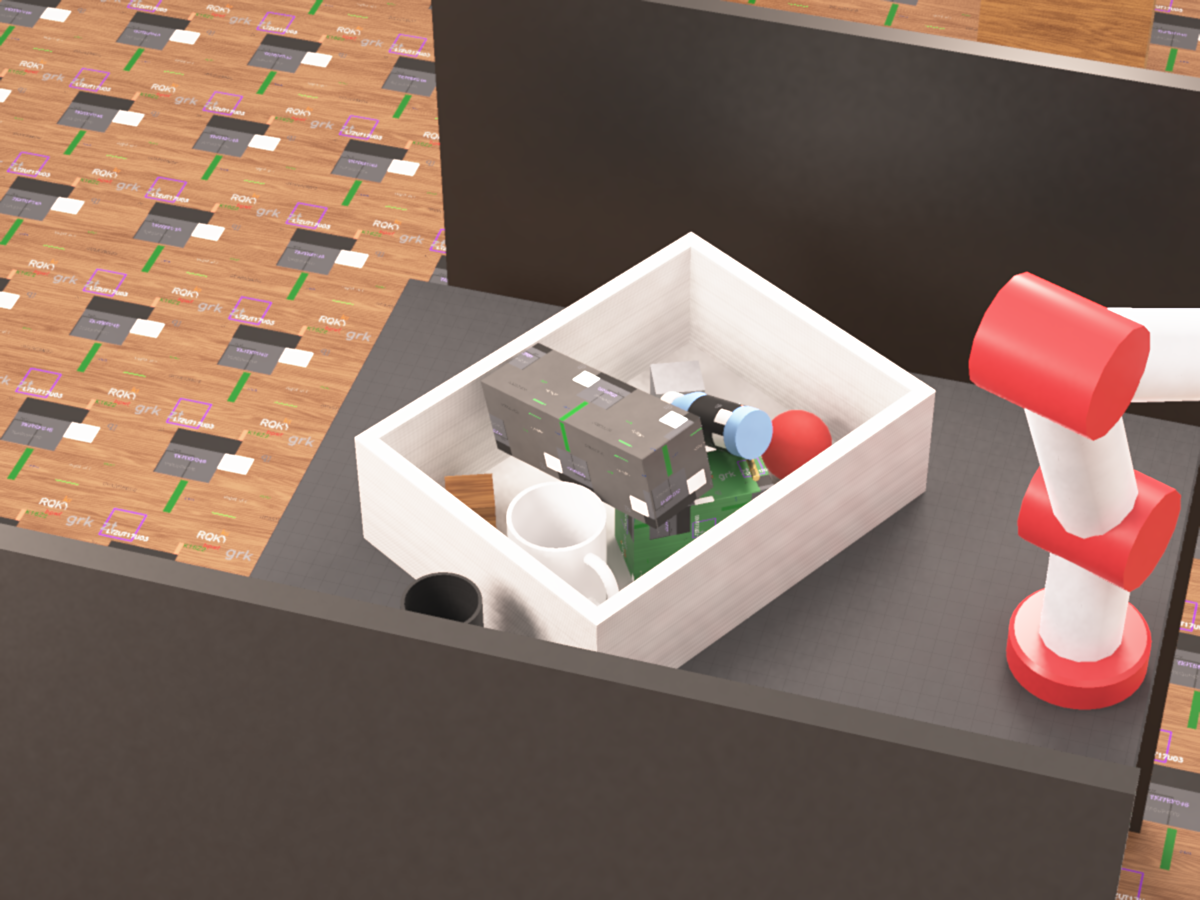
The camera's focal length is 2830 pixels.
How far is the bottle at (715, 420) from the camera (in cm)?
242.6
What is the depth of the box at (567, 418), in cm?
252.4
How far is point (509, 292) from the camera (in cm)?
289.5
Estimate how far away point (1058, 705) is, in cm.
232.9
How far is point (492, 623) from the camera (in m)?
2.377
